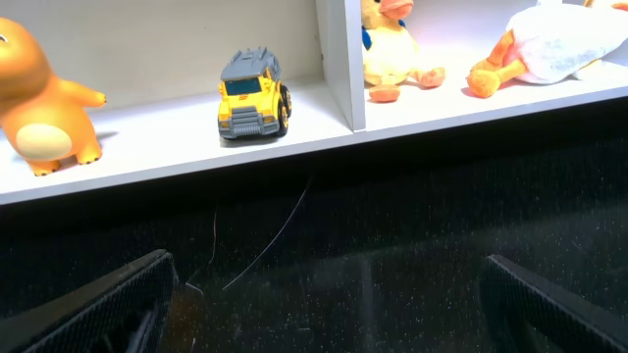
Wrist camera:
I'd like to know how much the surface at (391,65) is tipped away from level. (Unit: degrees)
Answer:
70
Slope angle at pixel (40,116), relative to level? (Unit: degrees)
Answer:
83
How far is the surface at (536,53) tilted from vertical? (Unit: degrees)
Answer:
12
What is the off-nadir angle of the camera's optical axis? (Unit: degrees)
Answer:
55
